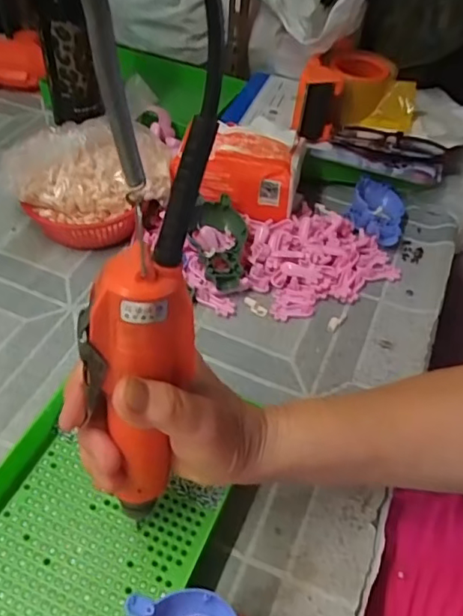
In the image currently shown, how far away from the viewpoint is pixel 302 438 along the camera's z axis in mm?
304

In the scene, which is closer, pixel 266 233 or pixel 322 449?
pixel 322 449

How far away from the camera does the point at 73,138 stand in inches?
20.99

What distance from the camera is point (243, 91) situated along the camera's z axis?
72.5 cm

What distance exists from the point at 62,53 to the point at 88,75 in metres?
0.036

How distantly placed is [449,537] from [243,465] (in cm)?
21.2

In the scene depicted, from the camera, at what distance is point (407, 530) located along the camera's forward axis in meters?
0.410

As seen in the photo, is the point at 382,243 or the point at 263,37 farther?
the point at 263,37

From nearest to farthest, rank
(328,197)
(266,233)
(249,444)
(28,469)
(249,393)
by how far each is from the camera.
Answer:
(249,444), (28,469), (249,393), (266,233), (328,197)

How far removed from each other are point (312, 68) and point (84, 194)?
26.9 cm

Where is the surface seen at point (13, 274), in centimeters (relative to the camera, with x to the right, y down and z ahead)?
(-21.5, -3.3, 53.4)

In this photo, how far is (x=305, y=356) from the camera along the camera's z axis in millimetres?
483

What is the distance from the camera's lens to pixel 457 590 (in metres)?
0.388

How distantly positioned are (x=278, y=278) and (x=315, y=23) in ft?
1.010

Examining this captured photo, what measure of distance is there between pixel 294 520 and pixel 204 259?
0.805ft

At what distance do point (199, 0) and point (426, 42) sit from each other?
0.313 meters

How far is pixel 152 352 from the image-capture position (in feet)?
0.784

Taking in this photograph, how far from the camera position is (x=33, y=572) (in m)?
0.345

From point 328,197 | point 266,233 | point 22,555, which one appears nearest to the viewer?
point 22,555

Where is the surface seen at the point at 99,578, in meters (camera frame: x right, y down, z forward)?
(-0.084, 0.172, 0.346)

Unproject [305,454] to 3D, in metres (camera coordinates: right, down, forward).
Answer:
(0.042, 0.083, 0.306)

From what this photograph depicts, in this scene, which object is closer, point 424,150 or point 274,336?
point 274,336

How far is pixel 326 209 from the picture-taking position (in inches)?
23.96
